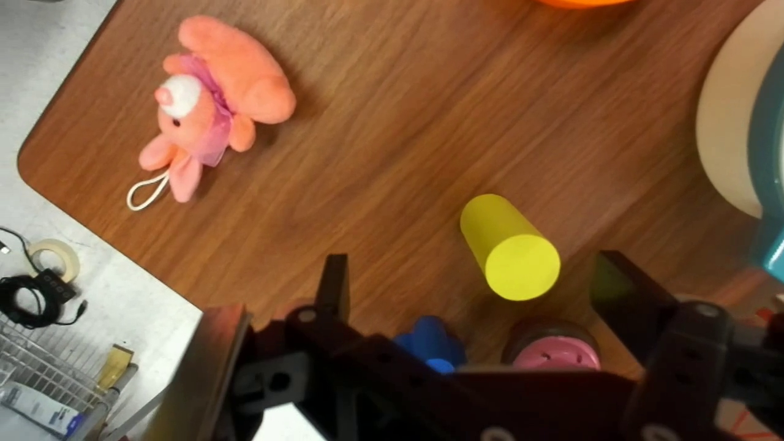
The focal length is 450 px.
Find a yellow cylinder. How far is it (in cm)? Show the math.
Location: (518, 259)
Edge pixels: (482, 272), (530, 224)
Size in pixels = sqrt((530 - 482)**2 + (272 - 224)**2) = 68 px
Real size ~ 2.8 cm
Distance = focal length * real size / size in pixels = 450 * 2.8 / 68 = 18.5 cm
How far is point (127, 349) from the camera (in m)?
1.142
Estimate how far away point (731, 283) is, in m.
0.251
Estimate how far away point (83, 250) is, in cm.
105.2
